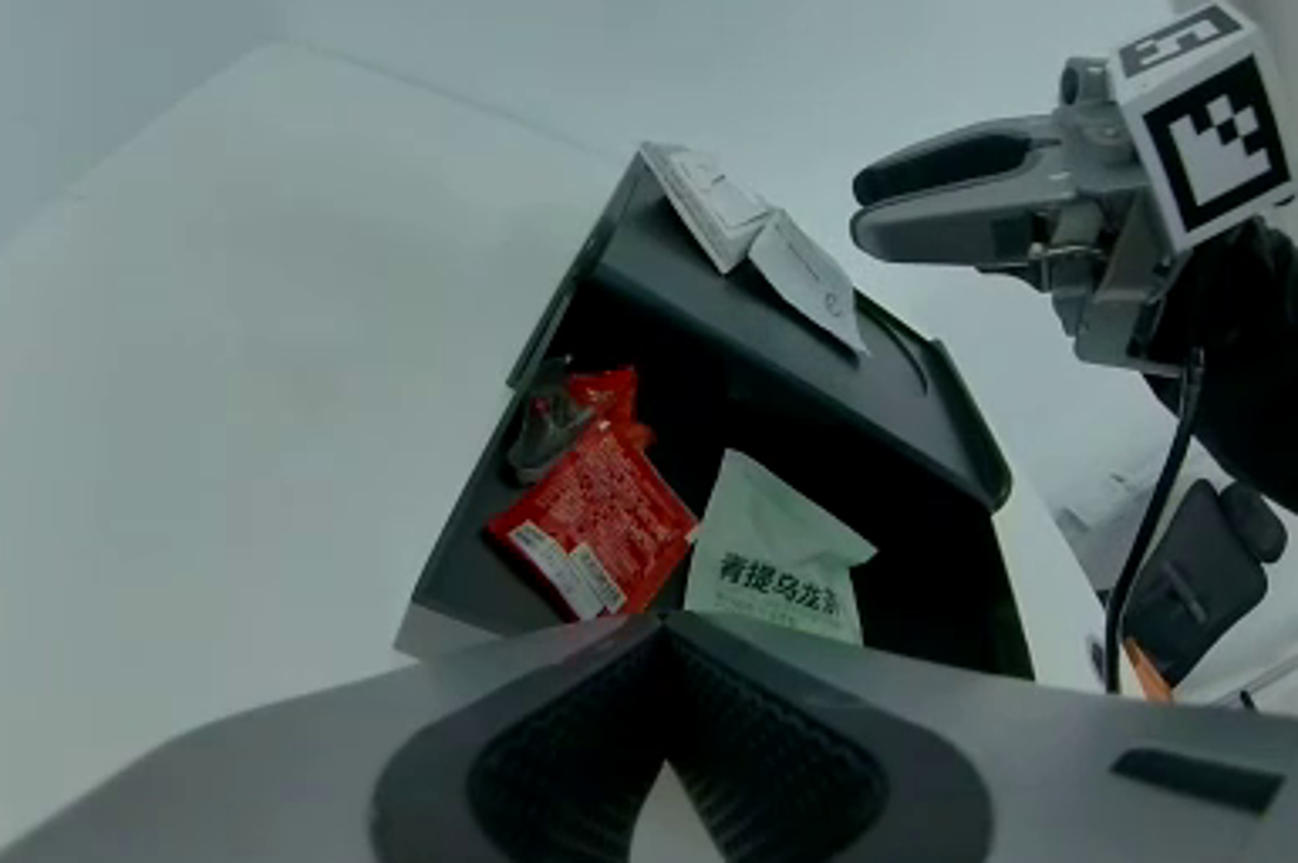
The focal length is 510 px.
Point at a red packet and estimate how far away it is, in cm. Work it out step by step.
Position in the image: (601, 530)
Edges: (546, 472), (657, 591)
Size in pixels = √((657 - 546)² + (591 - 472)²) = 163 px
True size ≈ 5.9 cm
Depth = focal length · true size / size in pixels = 510 · 5.9 / 163 = 18.5 cm
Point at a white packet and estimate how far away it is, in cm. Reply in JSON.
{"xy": [773, 561], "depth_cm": 20.4}
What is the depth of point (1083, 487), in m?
1.480
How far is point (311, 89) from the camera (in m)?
0.294
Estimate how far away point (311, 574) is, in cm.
13.0
